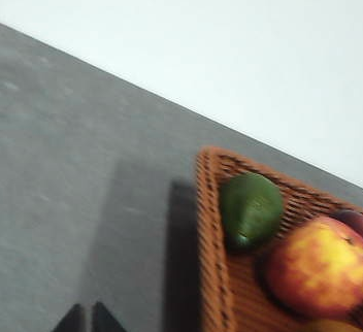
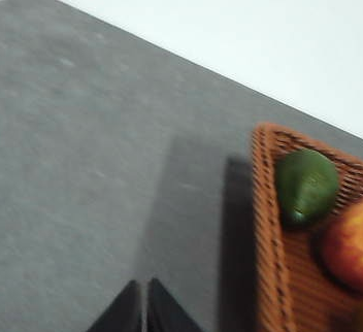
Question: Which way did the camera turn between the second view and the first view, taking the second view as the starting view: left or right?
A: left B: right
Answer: B

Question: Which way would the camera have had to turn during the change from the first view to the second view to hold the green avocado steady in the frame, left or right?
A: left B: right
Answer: B

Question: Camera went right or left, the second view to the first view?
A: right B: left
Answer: A

